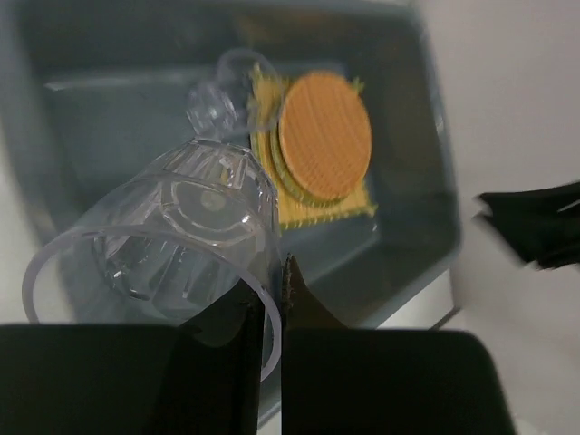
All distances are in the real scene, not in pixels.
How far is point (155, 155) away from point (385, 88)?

36.3 cm

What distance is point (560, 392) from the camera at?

72.7 cm

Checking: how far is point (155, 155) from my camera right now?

38.6 cm

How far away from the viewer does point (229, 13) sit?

33.7 cm

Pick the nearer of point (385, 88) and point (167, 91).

point (167, 91)

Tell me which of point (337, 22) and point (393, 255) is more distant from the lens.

point (393, 255)

